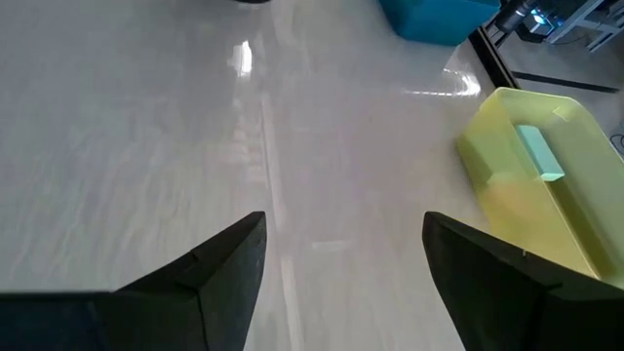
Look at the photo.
From the end effector fingertips to the yellow plastic bin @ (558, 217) it is 216 mm.
The side-to-side move that centers the gripper on the pale green block is 221 mm right.
For the fingertips to be even with the pale green block, the arm must advance 201 mm.
